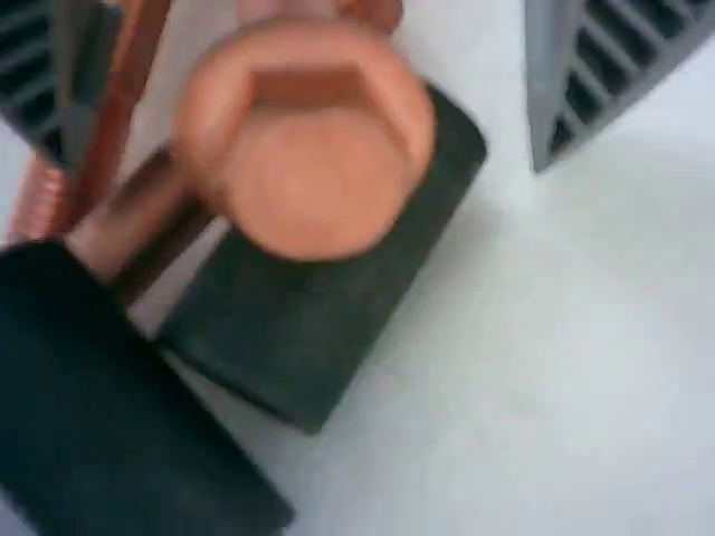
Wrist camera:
measured depth of the spot at pixel [571, 391]: 16.7 cm
measured depth of the spot at pixel [610, 411]: 17.3 cm
measured depth of the spot at pixel [661, 319]: 16.4 cm
measured depth of the spot at pixel [671, 207]: 15.0 cm
measured depth of the spot at pixel [429, 322]: 14.9 cm
measured depth of the spot at pixel [651, 128]: 14.2 cm
